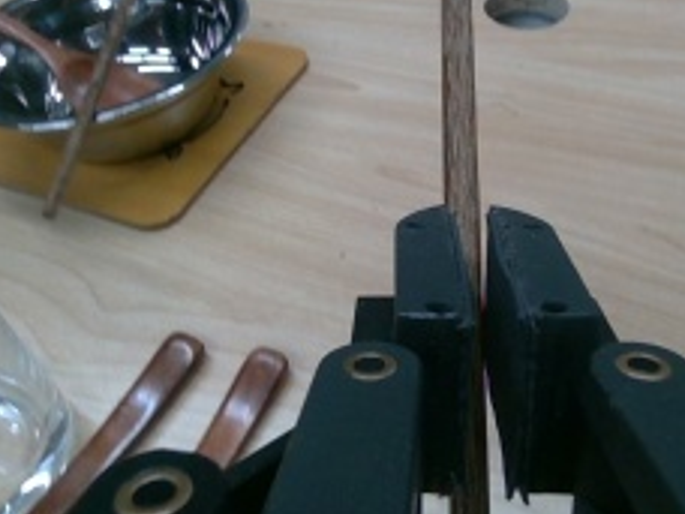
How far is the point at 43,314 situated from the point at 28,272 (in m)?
0.026

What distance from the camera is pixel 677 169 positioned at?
10.69 inches

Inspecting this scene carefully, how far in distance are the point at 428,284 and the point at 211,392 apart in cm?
17.1

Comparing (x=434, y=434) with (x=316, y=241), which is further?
(x=316, y=241)

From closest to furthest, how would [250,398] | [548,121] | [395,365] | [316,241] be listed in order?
[395,365], [250,398], [316,241], [548,121]

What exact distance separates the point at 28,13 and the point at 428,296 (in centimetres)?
33.1

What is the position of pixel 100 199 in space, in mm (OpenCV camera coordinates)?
(-106, -26, 302)

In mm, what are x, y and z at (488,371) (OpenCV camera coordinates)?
(21, 16, 92)

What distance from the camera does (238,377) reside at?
0.760 feet

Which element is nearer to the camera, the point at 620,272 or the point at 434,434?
the point at 434,434

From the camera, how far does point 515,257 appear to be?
0.281 feet

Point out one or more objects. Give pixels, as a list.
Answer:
- thin wooden chopstick (458, 52)

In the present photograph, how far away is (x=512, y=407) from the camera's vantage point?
8.0 cm

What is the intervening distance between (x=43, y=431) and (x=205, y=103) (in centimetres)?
15.4

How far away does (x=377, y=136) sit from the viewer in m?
0.311

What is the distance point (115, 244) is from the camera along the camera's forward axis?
11.37 inches

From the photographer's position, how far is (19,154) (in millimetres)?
331

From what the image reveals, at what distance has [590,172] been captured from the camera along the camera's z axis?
0.278 metres
